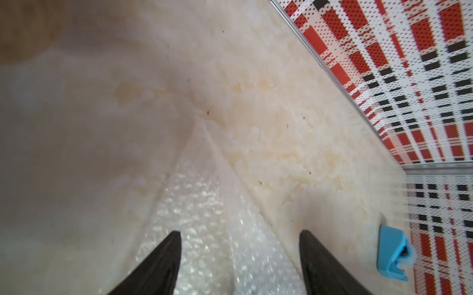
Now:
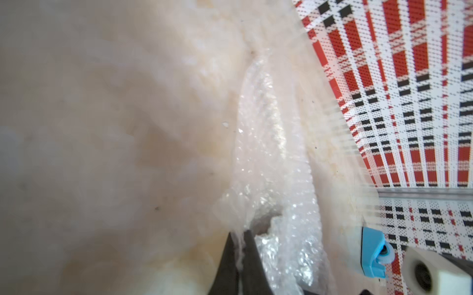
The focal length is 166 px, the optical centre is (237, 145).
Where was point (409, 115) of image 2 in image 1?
[439, 90]
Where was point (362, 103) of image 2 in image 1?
[377, 84]
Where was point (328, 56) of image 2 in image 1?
[327, 41]
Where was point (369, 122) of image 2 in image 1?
[388, 102]
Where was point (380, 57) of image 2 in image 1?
[395, 31]
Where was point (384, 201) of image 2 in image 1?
[414, 178]
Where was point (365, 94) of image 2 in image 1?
[380, 74]
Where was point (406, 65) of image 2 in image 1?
[432, 34]
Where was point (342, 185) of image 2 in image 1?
[350, 194]
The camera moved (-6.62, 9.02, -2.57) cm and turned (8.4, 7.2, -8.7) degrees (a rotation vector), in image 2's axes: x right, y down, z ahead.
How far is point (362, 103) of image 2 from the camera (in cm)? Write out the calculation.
Match in image 1: (377, 84)
Lens distortion: small
With the camera's turn undone = (377, 84) rotated by (-8.4, -7.2, 8.7) degrees = (346, 132)
Parallax in y = 132 - 103 = 29 px
Pixels from centre = 132 - 145 = -13 px
Depth = (focal length * move down - pixels from centre * move ahead) / parallax = (166 * 9.02 - (-13) * (-2.57)) / 29 = (1497.32 - 33.41) / 29 = 1463.91 / 29 = 50.5 cm
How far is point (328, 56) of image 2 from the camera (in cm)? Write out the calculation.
Match in image 1: (327, 41)
Lens distortion: small, but non-square pixels can throw off triangulation
Estimated depth ≈ 43.6 cm
